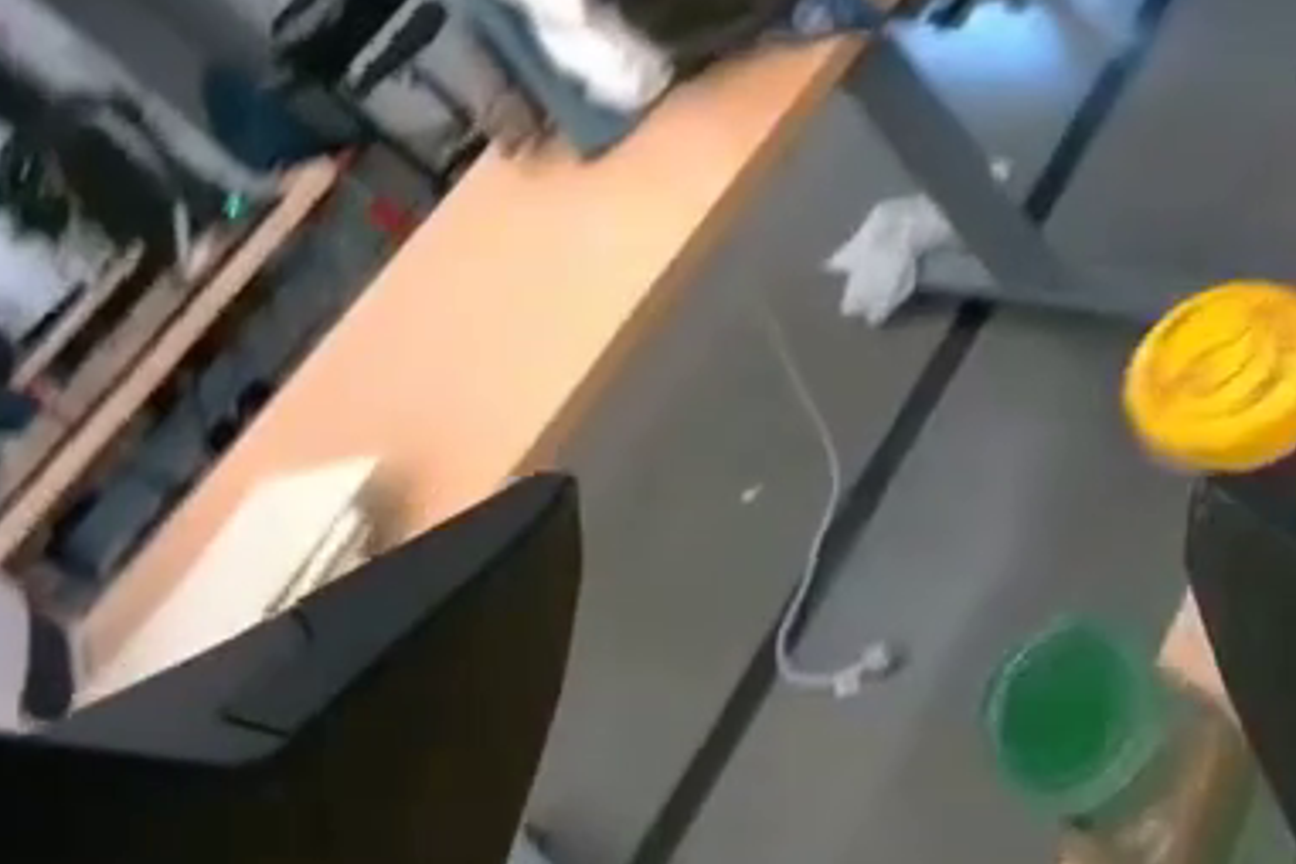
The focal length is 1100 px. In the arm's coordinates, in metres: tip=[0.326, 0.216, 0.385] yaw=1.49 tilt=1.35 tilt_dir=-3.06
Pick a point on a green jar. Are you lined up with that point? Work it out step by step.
Green jar: at (1073, 716)
Going straight down, the gripper lands: below the image
Offset right in the image ≈ -0.036 m
Offset up in the image ≈ 0.070 m
Image right, in the arm's axes = (cos(yaw), sin(yaw)) = (cos(1.49), sin(1.49)) = (0.081, 0.997)
Image up, in the arm's axes = (-sin(yaw), cos(yaw)) = (-0.997, 0.081)
Move = offset right * image right + offset up * image up = -0.036 * (0.081, 0.997) + 0.070 * (-0.997, 0.081) = (-0.073, -0.030) m
Target = tip + move = (0.326, 0.216) + (-0.073, -0.030) = (0.253, 0.186) m
Distance to move = sqrt((-0.073)^2 + (-0.030)^2) = 0.079 m
Lined up (within 0.02 m)? 0.079 >= 0.02, so no
